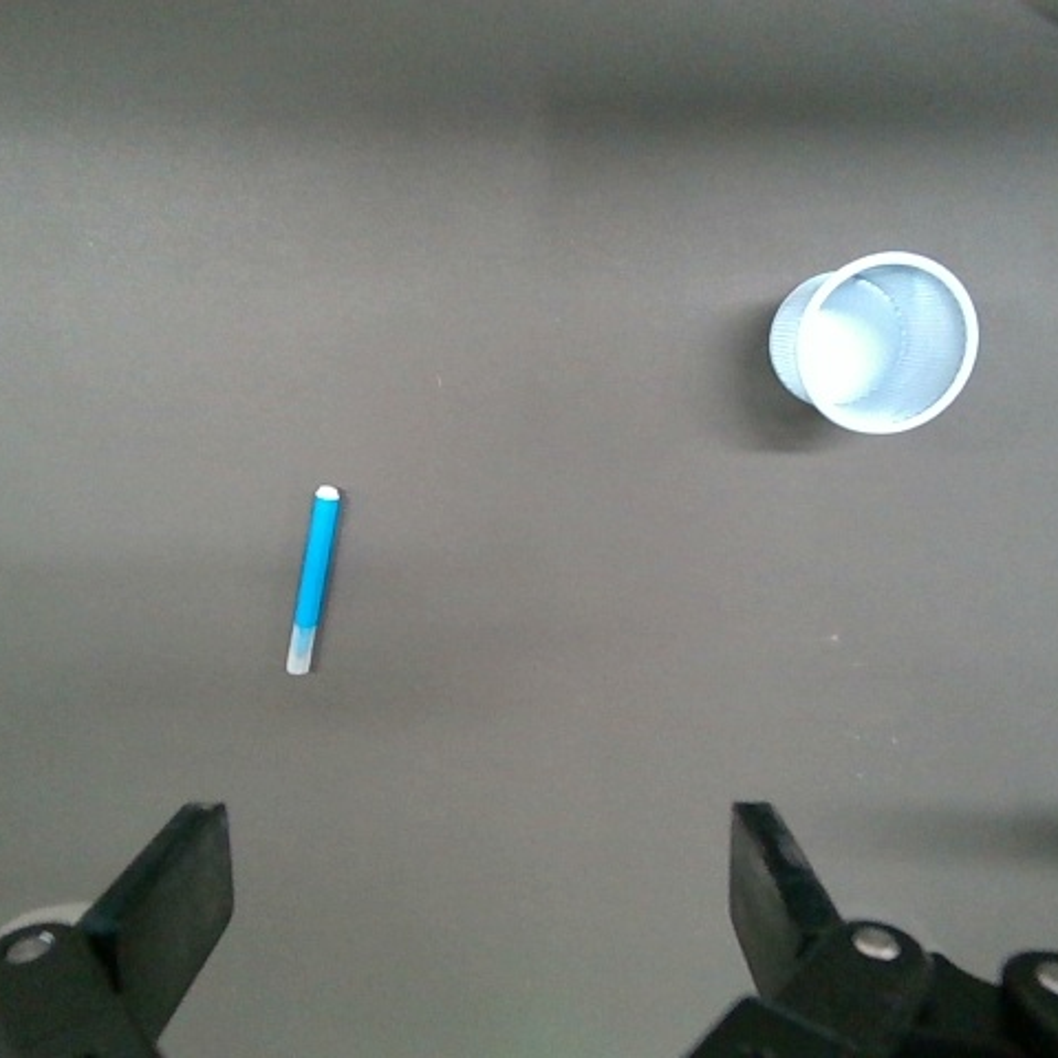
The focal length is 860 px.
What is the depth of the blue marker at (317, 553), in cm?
61.1
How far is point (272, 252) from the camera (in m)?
0.537
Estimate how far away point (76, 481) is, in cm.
57.8
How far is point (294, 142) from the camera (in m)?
0.522
